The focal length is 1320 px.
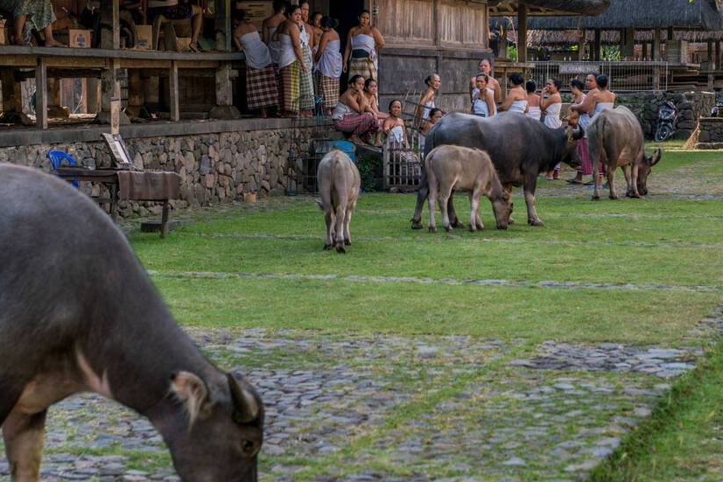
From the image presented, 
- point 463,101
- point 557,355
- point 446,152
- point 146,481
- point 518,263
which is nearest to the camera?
point 146,481

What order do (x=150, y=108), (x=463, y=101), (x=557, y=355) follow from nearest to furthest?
(x=557, y=355)
(x=150, y=108)
(x=463, y=101)

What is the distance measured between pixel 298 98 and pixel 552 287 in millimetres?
9316

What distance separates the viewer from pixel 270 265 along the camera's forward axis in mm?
10992

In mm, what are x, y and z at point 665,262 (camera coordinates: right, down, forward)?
(2529, 186, 10833)

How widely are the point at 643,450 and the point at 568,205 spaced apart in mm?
11098

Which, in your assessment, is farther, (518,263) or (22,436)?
(518,263)

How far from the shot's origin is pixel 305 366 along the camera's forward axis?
278 inches

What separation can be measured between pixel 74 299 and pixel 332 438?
1818 mm

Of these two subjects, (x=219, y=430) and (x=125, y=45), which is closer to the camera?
(x=219, y=430)

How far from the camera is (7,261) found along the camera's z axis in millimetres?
4153

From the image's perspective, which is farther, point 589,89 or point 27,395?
point 589,89

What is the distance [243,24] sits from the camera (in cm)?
1788

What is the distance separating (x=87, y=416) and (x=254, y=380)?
940mm

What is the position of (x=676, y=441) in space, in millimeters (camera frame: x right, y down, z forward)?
(1353, 864, 5628)

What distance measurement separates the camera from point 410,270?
34.6 feet

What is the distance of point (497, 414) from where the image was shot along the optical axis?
6.03 m

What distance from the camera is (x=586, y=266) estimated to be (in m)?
10.7

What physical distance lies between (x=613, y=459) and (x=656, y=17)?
104 ft

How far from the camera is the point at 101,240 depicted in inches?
169

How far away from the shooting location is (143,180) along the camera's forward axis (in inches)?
496

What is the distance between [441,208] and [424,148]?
84.5 inches

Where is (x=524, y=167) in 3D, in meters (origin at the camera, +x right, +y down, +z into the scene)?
(1.76, -0.79, 14.11)
